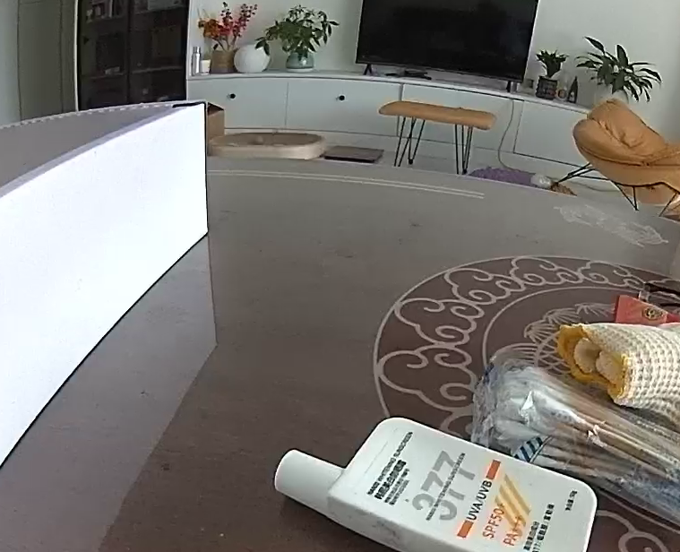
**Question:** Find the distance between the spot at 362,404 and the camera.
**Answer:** 9.5 in

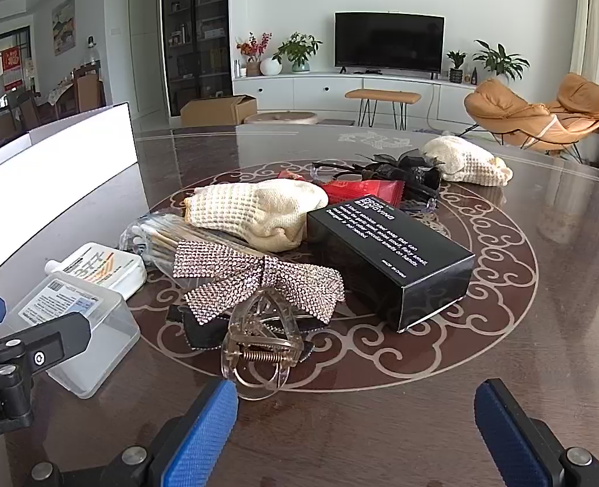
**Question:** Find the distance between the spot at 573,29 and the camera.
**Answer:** 72.4 in

